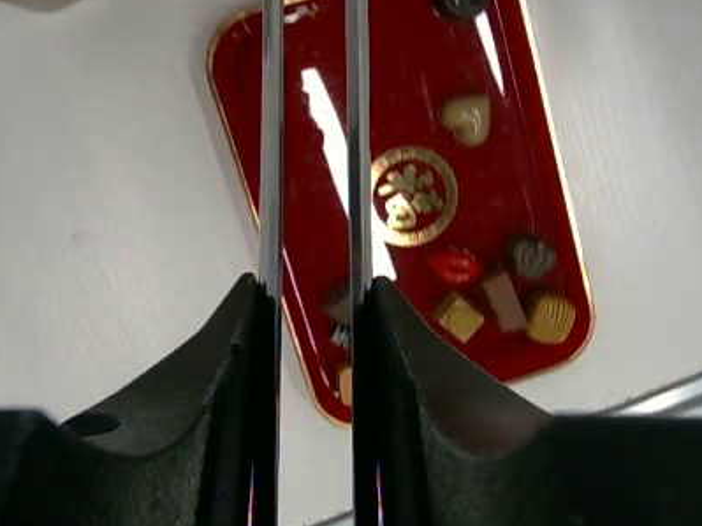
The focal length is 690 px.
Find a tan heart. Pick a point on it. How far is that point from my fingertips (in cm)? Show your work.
Where the fingertips would meet: at (315, 294), depth ≈ 14.9 cm
Tan heart: at (463, 113), depth ≈ 37.0 cm
Forward = object depth - fingertip depth = 37.0 - 14.9 = 22.1 cm
Right of the fingertips ≈ 7.4 cm
Down from the fingertips ≈ -7.0 cm
Distance = sqrt(forward^2 + right^2 + down^2) = sqrt(22.1^2 + 7.4^2 + (-7.0)^2) = 24.3 cm
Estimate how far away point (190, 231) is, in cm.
38.2
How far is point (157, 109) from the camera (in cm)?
36.8
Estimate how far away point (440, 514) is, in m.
0.06
